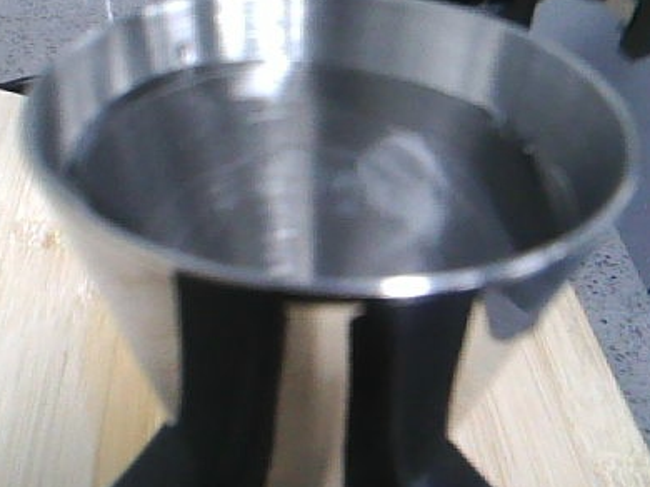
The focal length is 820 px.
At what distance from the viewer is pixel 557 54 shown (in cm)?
9.0

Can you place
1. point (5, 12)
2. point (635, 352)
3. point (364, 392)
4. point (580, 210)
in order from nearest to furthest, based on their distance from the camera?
point (364, 392)
point (580, 210)
point (635, 352)
point (5, 12)

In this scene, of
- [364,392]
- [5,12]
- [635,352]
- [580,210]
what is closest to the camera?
[364,392]

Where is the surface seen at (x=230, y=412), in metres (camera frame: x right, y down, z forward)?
(-0.008, 0.014, 0.067)

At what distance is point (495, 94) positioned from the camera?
0.315ft

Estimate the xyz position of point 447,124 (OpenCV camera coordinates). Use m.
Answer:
(0.015, -0.014, 0.099)

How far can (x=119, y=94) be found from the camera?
0.09 metres

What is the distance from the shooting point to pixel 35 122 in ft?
0.25

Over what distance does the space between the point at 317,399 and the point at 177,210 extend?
41 millimetres

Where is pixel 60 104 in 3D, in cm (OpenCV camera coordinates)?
(-2.7, -1.4, 8.3)

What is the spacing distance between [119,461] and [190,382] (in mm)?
119

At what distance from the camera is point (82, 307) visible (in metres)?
0.20

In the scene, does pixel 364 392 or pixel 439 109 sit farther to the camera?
pixel 439 109

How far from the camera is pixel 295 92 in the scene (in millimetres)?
101

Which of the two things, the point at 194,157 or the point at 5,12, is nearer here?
the point at 194,157

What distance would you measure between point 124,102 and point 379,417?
4.8cm

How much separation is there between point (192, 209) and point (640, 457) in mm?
146

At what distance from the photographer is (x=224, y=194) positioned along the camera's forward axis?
0.10 m

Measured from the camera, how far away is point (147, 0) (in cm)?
36.6

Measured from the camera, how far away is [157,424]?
0.603ft

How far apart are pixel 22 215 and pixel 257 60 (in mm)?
147
